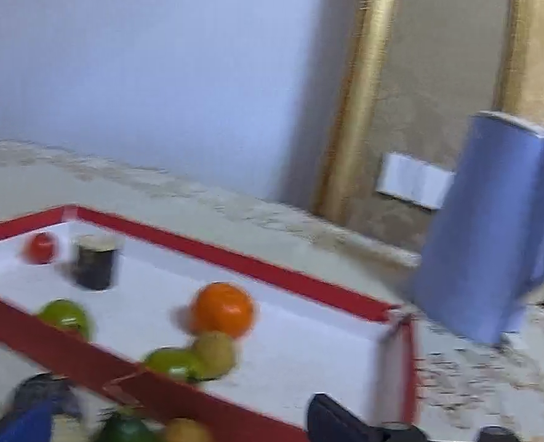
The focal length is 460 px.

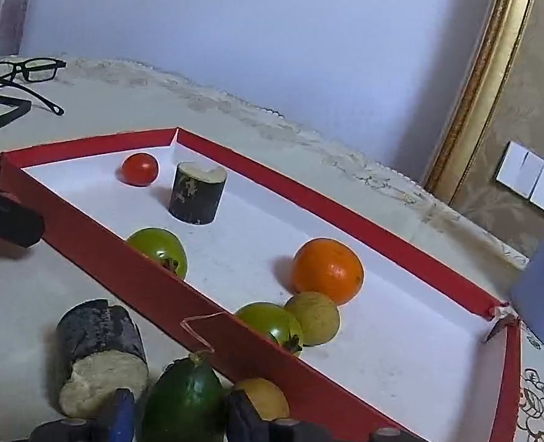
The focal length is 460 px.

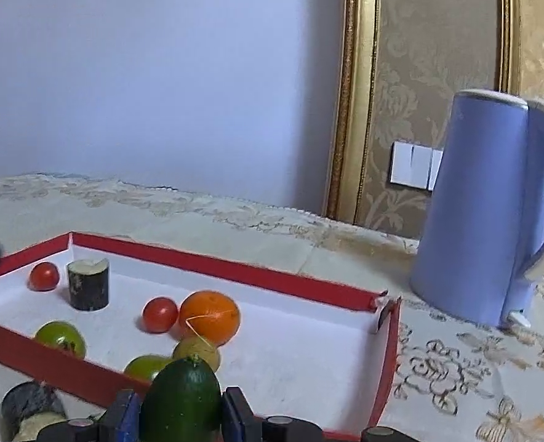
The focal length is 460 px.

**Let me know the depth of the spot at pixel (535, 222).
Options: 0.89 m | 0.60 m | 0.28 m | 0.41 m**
0.41 m

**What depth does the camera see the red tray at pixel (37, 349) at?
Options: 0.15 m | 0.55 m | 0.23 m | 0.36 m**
0.23 m

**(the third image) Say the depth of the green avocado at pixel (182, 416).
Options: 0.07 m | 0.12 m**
0.12 m

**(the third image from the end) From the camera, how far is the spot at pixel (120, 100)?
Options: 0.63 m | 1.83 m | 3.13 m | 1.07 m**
1.07 m

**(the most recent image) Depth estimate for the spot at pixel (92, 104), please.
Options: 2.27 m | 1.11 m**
1.11 m

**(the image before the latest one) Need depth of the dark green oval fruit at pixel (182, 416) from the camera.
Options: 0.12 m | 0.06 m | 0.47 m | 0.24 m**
0.12 m

